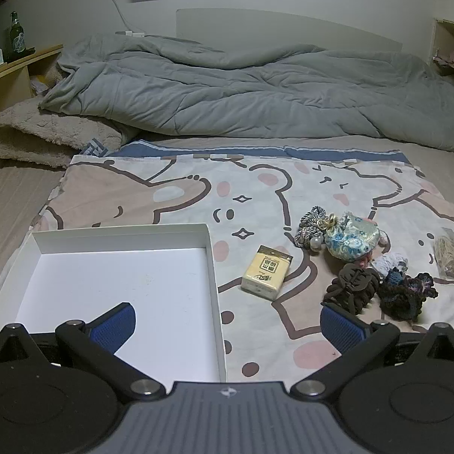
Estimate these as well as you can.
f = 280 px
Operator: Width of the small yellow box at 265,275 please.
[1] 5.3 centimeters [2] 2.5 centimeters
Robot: 1
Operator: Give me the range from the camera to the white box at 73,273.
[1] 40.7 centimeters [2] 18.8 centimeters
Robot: 1
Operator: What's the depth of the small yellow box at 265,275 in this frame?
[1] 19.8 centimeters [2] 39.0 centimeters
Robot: 2
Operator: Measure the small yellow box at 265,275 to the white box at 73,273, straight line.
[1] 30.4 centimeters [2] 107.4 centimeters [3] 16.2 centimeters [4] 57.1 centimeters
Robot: 1
